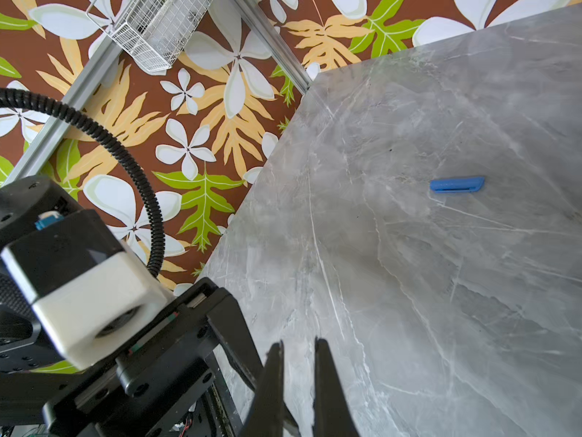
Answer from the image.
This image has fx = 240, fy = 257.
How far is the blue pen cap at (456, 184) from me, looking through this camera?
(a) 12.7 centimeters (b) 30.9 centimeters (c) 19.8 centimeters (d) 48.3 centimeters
(b) 30.9 centimeters
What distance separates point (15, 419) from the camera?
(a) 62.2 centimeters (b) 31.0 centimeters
(b) 31.0 centimeters
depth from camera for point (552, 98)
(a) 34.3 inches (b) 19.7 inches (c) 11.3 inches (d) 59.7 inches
(c) 11.3 inches
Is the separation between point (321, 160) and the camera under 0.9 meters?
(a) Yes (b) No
(a) Yes
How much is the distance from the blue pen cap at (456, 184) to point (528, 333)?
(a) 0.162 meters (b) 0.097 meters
(a) 0.162 meters
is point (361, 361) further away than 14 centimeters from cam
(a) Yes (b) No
(a) Yes
